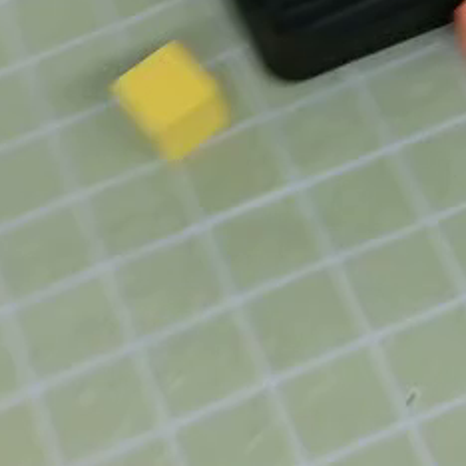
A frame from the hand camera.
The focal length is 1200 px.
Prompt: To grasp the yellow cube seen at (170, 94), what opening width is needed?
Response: 41 mm

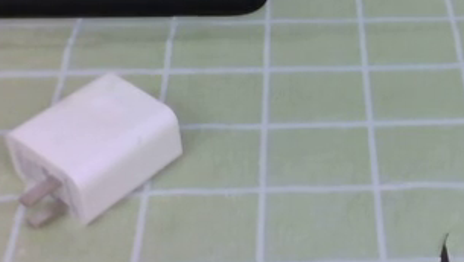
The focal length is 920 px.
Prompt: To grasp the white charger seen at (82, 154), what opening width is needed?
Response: 64 mm

